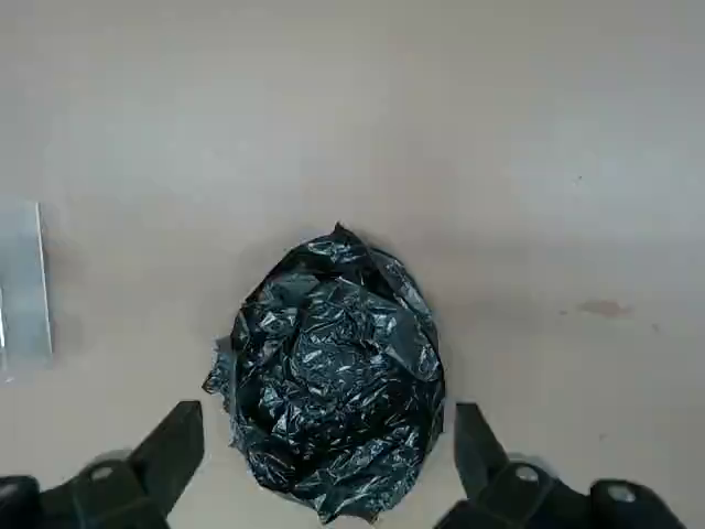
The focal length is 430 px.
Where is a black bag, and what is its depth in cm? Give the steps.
Location: (326, 374)
Endpoints: (270, 489), (403, 266)
Span in pixels = sqrt((403 - 270)^2 + (489 - 266)^2) = 260 px
Physical span ≈ 36.0 cm
Distance from the camera = focal length * physical span / span in pixels = 430 * 36.0 / 260 = 59.5 cm
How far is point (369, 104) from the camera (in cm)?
56.7
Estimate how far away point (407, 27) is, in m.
0.55
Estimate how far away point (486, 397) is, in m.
0.64
